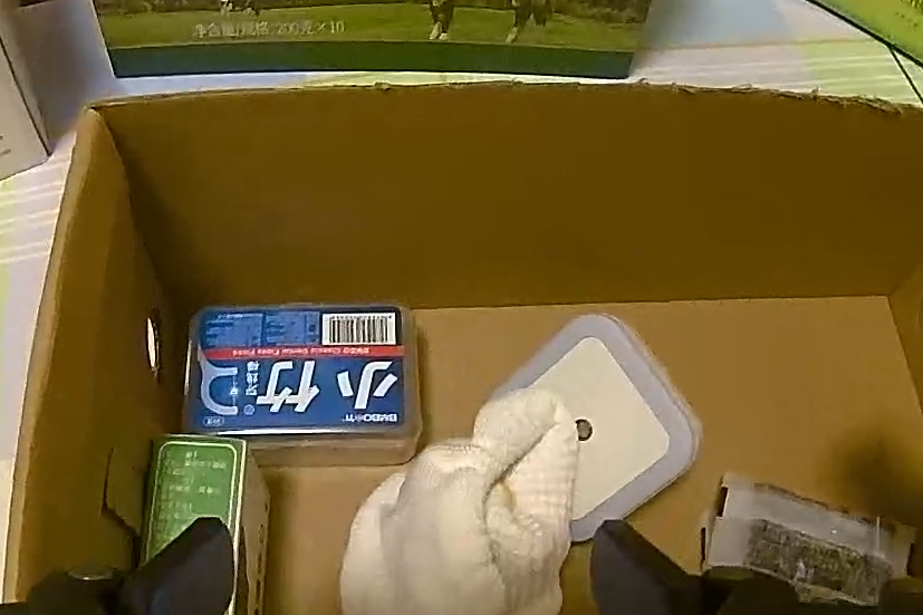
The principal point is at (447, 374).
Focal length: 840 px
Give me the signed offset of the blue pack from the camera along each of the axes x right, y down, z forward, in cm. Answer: (-3.7, 1.6, 28.9)
